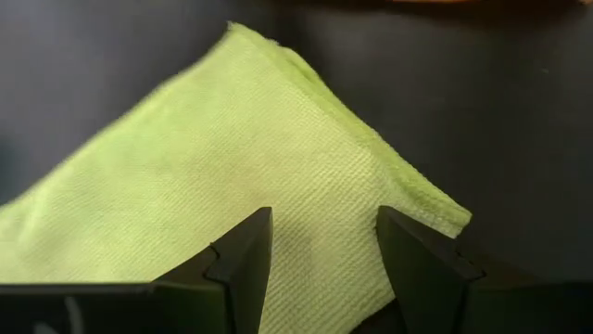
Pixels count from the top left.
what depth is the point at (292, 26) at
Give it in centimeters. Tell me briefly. Roughly 17.7 cm.
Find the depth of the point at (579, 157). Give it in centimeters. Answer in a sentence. The depth is 10.9 cm.
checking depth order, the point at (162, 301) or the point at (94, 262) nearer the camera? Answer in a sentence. Pretty sure it's the point at (162, 301).
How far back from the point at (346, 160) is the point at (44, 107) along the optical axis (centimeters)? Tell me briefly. 7.3 cm behind.
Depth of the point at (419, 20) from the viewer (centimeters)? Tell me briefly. About 15.5 cm from the camera.
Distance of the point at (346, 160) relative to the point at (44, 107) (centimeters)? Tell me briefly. ~20.9 cm
